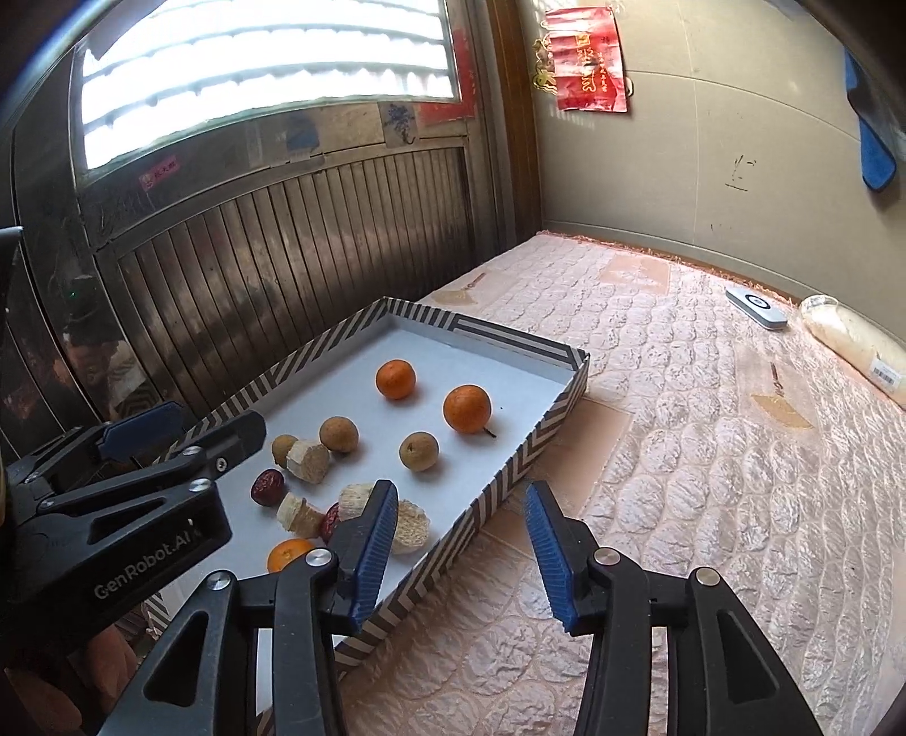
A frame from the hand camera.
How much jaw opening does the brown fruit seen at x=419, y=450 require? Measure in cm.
About 2.5 cm.
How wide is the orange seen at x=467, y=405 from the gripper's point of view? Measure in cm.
That'd be about 3.1 cm.
